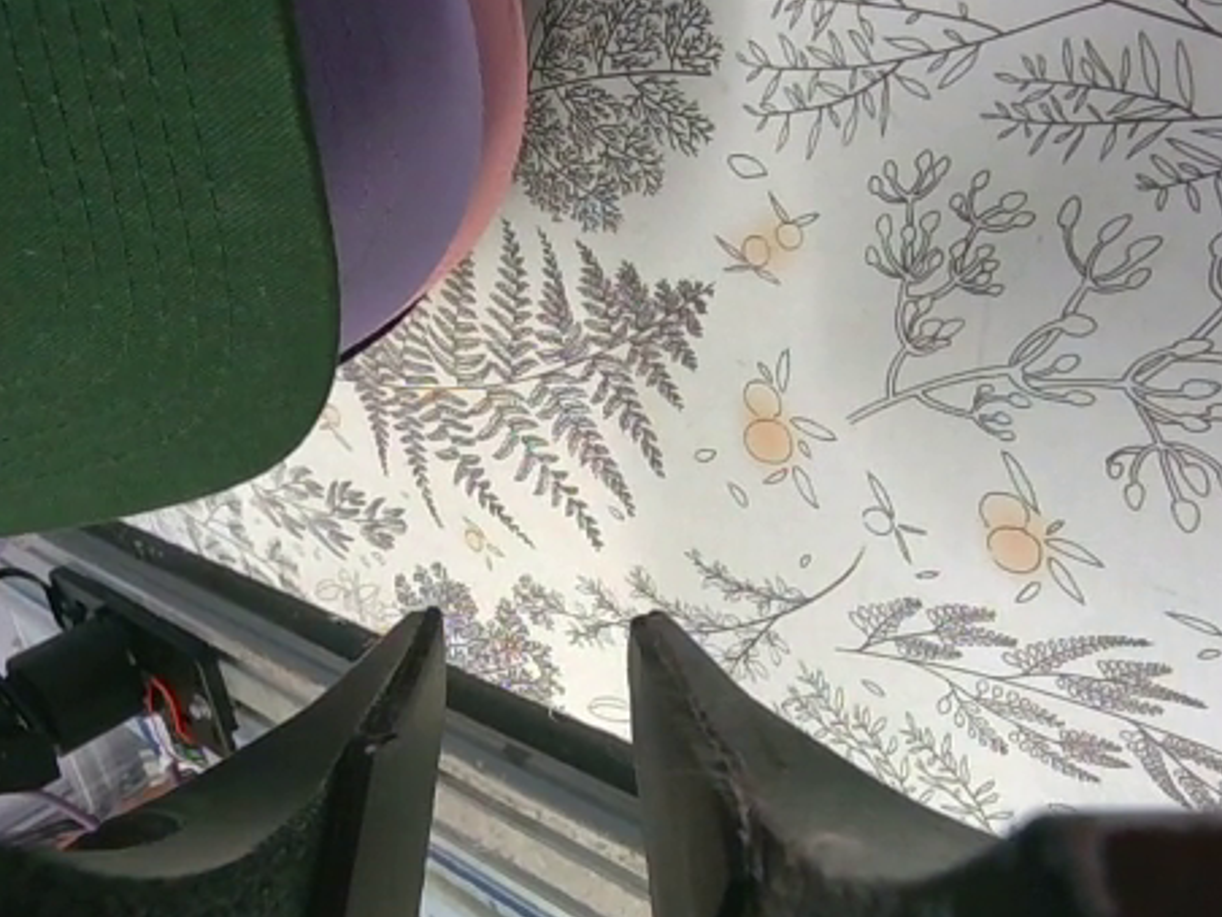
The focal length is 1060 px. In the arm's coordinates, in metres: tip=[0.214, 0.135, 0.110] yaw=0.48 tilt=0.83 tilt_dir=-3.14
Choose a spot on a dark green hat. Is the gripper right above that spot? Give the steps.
Dark green hat: at (1, 250)
Going straight down, the gripper lands at: (900, 390)
Offset right in the image: about -0.078 m
Offset up in the image: about 0.044 m
Image right, in the arm's axes = (cos(yaw), sin(yaw)) = (cos(0.48), sin(0.48)) = (0.887, 0.462)
Image up, in the arm's axes = (-sin(yaw), cos(yaw)) = (-0.462, 0.887)
Move = offset right * image right + offset up * image up = -0.078 * (0.887, 0.462) + 0.044 * (-0.462, 0.887) = (-0.090, 0.003) m
New position = tip + move = (0.214, 0.135) + (-0.090, 0.003) = (0.124, 0.138) m
Length of the move = sqrt((-0.090)^2 + 0.003^2) = 0.090 m
Lined up (within 0.02 m)? 0.090 >= 0.02, so no
